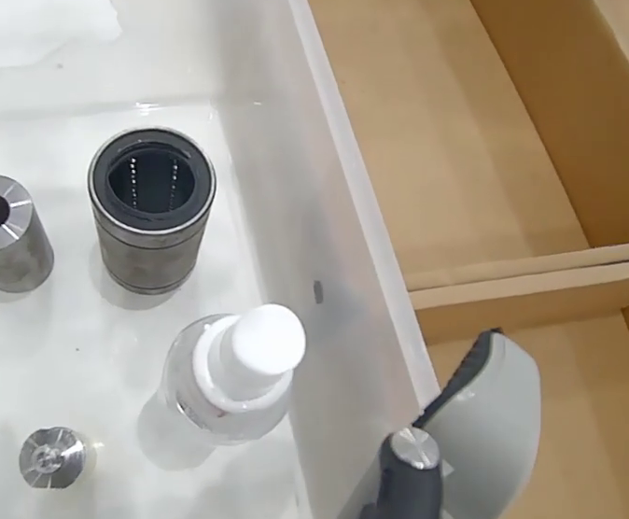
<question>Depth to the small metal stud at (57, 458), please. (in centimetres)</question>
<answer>Roughly 13.8 centimetres from the viewpoint.</answer>
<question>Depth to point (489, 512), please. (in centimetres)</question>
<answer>Roughly 9.1 centimetres from the viewpoint.</answer>
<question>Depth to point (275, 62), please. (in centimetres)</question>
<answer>Roughly 21.6 centimetres from the viewpoint.</answer>
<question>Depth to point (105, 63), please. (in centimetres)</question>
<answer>Roughly 23.3 centimetres from the viewpoint.</answer>
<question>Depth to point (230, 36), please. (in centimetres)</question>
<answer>Roughly 24.9 centimetres from the viewpoint.</answer>
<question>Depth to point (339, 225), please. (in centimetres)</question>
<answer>Roughly 17.8 centimetres from the viewpoint.</answer>
